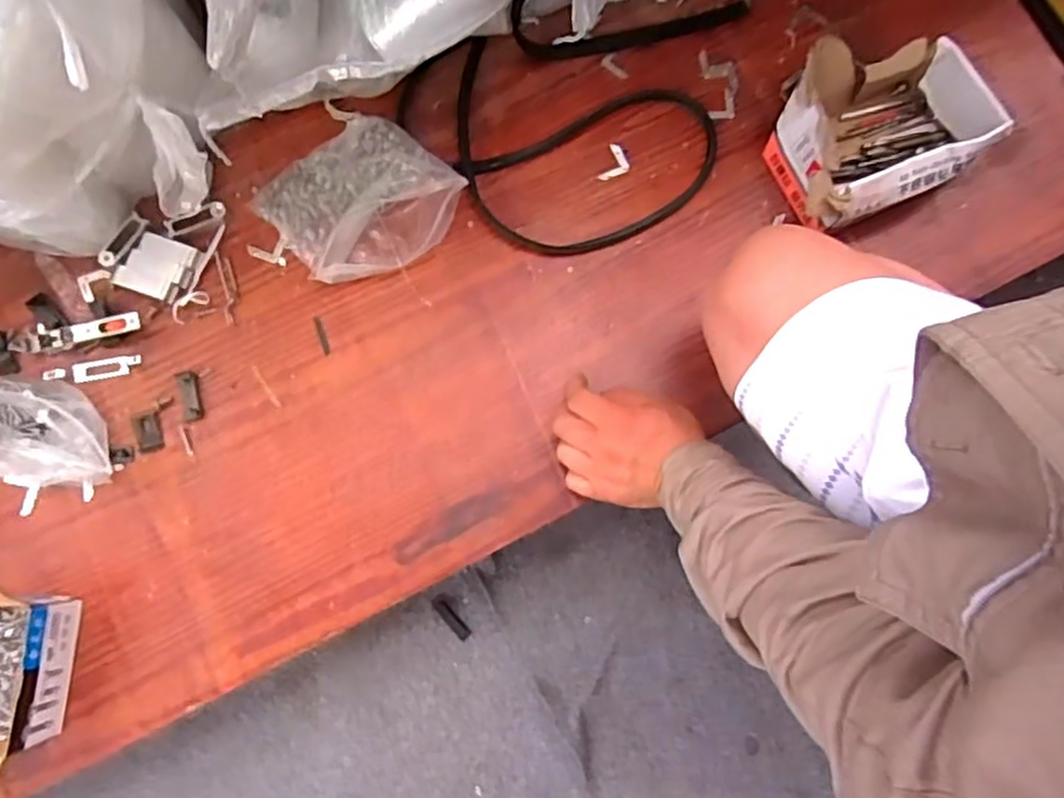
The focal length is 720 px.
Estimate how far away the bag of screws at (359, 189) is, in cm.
64.1
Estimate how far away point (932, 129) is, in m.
0.603
